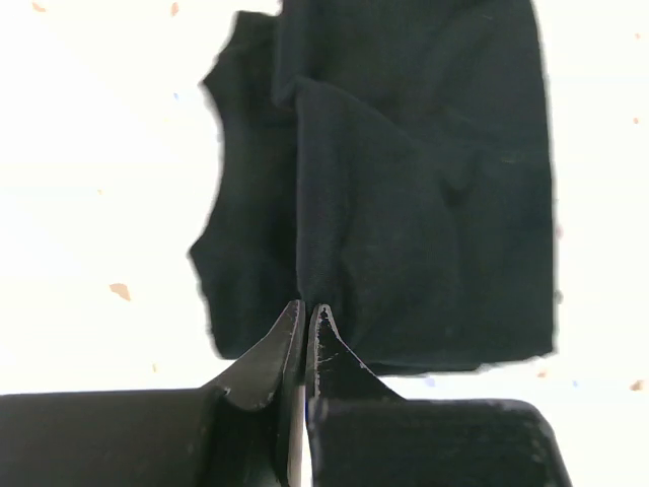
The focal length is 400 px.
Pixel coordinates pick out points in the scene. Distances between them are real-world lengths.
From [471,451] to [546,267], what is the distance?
0.267 m

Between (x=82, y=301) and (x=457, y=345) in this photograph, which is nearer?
(x=457, y=345)

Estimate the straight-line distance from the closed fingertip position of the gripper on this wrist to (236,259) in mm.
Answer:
123

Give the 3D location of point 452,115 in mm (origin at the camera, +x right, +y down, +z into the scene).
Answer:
(83, -90, 268)

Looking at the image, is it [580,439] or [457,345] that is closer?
[457,345]

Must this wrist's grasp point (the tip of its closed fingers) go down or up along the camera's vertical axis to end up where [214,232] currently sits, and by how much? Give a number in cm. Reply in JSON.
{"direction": "up", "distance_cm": 3.4}

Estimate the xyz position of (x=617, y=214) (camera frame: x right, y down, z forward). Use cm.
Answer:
(21.7, -2.4, 29.7)

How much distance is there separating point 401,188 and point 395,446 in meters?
0.217

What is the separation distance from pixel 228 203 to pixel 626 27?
1.140 feet

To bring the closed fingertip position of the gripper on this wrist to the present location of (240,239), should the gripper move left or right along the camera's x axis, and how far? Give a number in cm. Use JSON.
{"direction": "left", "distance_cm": 5.2}

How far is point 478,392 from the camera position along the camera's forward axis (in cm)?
27.4

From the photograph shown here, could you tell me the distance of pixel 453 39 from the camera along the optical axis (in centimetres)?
27.2

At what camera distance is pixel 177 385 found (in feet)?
0.873

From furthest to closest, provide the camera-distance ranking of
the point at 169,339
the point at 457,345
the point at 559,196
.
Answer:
the point at 559,196, the point at 169,339, the point at 457,345

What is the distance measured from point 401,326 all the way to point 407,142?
0.114 metres

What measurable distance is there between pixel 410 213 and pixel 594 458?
0.719 feet

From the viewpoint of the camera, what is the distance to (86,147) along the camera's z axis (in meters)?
0.284

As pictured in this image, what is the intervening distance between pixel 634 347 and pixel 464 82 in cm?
22.7

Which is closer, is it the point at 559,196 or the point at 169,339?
the point at 169,339

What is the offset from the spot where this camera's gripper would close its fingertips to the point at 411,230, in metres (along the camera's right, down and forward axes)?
(0.055, -0.034, 0.084)

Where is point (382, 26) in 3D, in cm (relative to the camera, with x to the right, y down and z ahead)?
(3.6, -15.2, 27.1)

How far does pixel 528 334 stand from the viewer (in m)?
0.253

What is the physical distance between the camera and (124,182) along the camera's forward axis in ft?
0.926

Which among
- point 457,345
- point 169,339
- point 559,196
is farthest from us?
point 559,196

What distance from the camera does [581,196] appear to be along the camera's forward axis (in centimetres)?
29.8

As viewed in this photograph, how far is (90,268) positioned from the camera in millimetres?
273

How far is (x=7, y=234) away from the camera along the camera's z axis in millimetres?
273
